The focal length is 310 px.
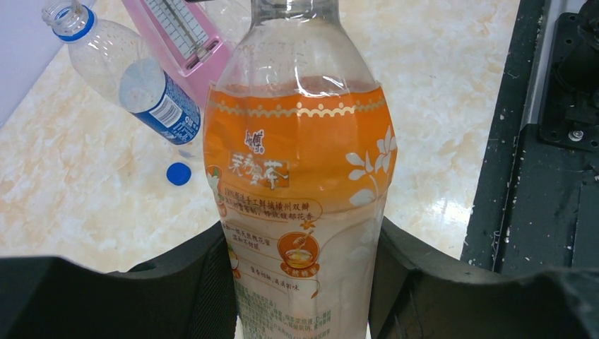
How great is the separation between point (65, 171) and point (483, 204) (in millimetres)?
574

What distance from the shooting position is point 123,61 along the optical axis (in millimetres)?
250

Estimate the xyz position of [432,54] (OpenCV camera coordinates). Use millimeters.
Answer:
(181, -162, 428)

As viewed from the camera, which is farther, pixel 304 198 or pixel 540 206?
pixel 540 206

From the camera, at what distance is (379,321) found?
10.8 centimetres

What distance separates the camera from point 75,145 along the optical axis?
45.9cm

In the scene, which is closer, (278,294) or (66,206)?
(278,294)

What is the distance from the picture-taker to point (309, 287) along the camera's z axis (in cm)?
9.1

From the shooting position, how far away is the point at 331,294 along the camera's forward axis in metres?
0.10

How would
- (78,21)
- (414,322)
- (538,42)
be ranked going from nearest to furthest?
(414,322), (78,21), (538,42)

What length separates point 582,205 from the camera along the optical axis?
328mm

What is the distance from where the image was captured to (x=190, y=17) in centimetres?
36.4

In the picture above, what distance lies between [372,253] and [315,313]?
27 mm

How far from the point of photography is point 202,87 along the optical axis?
0.42m

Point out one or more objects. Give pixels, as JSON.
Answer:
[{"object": "orange-tinted clear plastic bottle", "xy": [299, 177]}]

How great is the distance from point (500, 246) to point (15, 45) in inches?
29.53

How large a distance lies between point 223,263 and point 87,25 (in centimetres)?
23.0

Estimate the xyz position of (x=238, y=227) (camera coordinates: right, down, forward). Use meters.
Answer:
(-0.020, 0.017, 0.091)
